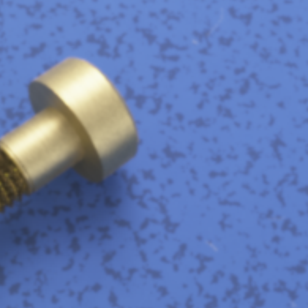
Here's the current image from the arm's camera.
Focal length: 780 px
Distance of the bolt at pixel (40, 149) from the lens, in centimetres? 23 centimetres
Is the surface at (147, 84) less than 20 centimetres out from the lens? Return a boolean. false
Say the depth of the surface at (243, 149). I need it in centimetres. 27 centimetres
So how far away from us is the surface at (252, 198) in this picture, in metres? 0.26 metres
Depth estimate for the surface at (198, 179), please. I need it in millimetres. 266 millimetres
